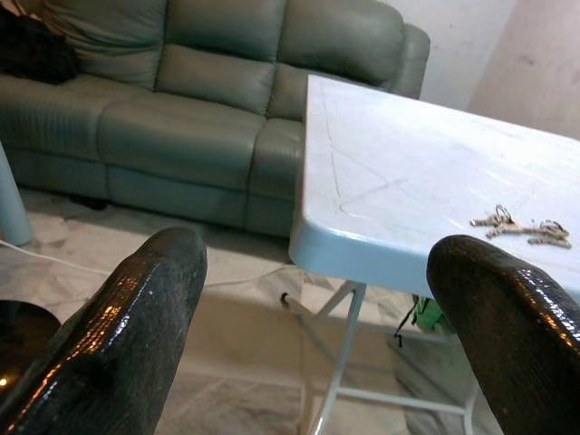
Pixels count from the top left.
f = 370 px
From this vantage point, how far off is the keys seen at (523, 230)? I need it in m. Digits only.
0.370
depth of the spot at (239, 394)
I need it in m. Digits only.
0.913
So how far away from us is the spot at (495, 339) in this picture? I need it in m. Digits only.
0.074
